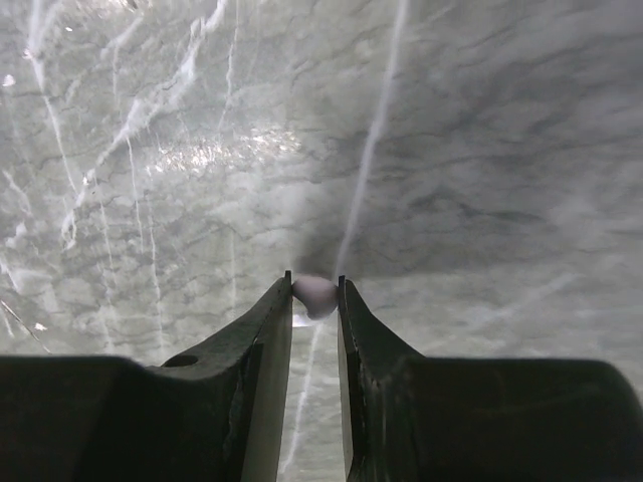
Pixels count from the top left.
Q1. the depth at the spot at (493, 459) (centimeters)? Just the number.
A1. 2.9

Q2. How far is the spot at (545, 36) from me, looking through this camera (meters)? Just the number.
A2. 0.101

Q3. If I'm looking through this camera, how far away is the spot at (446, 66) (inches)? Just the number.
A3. 4.3

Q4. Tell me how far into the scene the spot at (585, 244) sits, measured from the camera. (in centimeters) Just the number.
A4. 13.6

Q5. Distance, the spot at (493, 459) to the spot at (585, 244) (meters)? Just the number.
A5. 0.132

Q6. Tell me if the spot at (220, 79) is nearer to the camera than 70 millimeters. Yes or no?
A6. no

